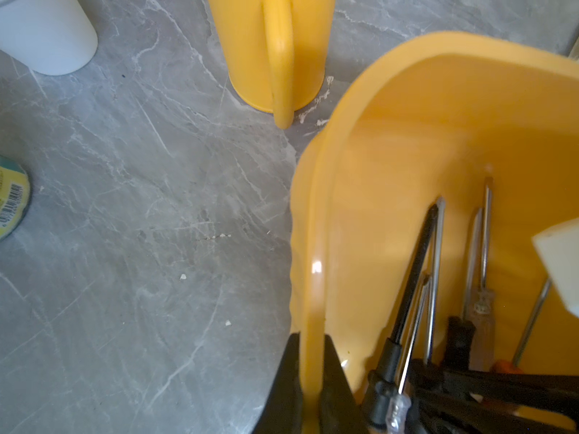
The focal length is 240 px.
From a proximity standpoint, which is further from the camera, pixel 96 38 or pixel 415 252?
pixel 96 38

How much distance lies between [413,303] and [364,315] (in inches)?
1.39

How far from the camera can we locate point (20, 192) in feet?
0.65

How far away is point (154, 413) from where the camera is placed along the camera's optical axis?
17.6 cm

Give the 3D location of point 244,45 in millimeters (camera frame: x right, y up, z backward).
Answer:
(-30, 108, -162)

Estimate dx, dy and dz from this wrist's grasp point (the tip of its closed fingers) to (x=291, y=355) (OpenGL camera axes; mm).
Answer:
(-6, 5, 15)

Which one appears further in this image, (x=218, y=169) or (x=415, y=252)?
(x=218, y=169)

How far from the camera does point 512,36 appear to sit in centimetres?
25.1

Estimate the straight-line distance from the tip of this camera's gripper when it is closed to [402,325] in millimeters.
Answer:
93

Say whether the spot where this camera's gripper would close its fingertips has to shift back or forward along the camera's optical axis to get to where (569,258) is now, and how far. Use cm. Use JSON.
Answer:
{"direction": "back", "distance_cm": 1.7}

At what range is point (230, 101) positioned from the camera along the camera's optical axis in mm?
228

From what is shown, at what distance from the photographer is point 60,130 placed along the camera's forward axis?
0.22 meters

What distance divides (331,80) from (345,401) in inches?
9.59

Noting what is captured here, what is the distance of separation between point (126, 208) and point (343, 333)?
190 mm

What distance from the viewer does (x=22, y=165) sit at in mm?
212

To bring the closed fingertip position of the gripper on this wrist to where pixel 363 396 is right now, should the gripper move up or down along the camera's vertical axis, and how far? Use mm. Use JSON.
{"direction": "down", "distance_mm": 59}

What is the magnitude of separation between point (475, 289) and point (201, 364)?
8.01 inches

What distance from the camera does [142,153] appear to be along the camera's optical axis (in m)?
0.22

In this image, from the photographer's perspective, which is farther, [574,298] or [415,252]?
[415,252]

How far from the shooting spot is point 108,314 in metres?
0.19

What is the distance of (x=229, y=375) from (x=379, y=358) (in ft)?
0.35

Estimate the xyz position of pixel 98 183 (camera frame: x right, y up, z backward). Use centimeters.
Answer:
(-15.7, 2.6, -21.0)

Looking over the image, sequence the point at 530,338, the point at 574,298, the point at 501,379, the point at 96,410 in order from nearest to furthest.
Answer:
the point at 574,298 < the point at 501,379 < the point at 530,338 < the point at 96,410

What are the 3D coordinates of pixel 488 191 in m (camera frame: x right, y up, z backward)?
(0.139, 0.017, -0.160)

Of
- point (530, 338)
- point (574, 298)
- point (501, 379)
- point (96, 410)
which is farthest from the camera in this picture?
point (96, 410)

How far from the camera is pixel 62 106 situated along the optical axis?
8.81 inches

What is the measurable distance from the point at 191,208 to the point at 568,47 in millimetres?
437
